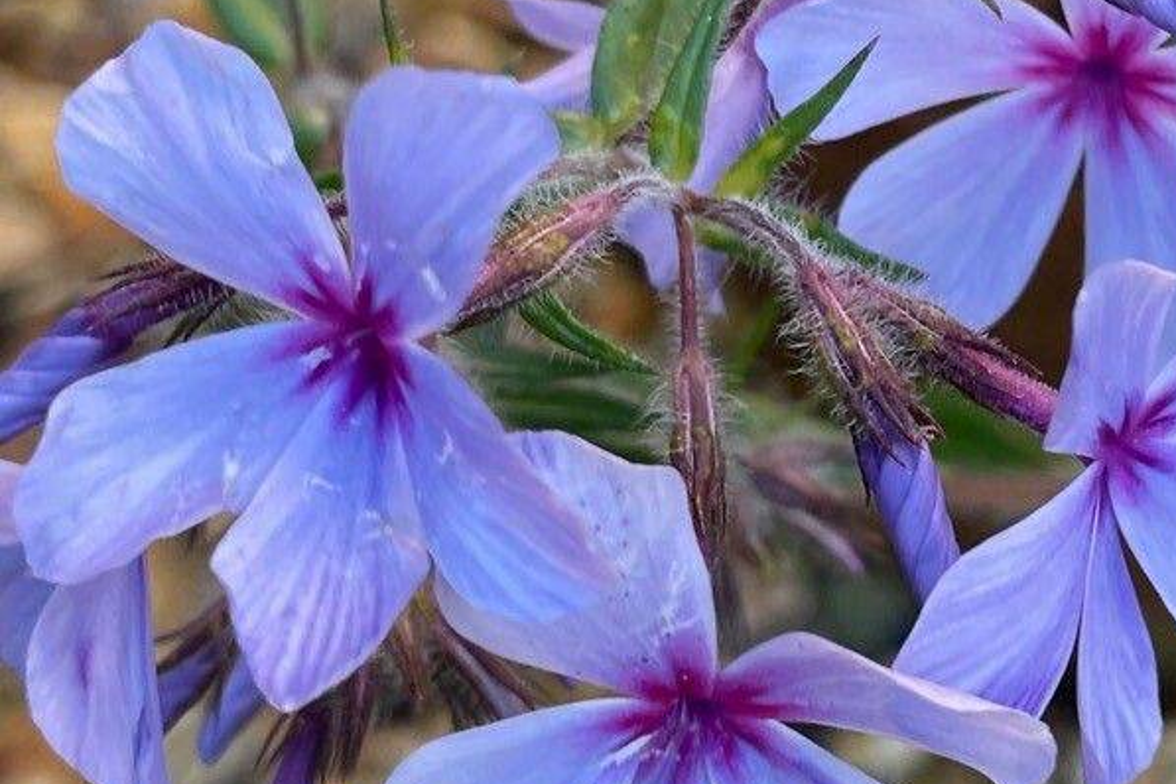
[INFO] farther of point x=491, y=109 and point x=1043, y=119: point x=1043, y=119
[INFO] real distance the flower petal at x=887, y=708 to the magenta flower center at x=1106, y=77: 3.2 cm
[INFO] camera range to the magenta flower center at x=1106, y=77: 13.8 cm
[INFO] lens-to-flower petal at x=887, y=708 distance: 11.9 cm
